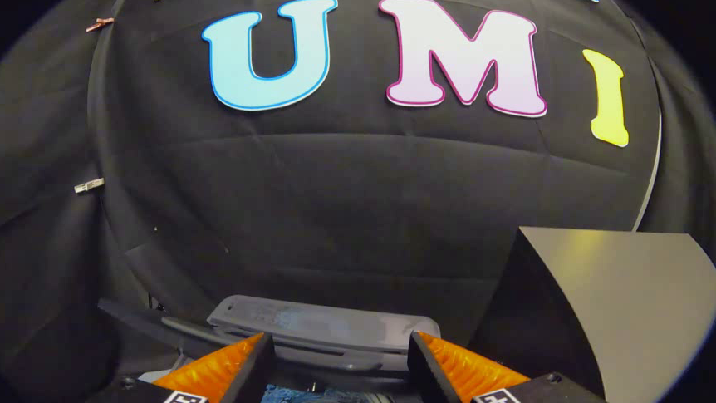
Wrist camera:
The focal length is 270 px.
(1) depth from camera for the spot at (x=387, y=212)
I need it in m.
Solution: ~0.611 m
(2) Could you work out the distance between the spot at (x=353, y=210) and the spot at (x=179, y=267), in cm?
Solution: ~66.4 cm
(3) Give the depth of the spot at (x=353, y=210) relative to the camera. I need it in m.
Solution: ~0.618 m
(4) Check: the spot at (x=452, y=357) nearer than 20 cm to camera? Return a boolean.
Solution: True
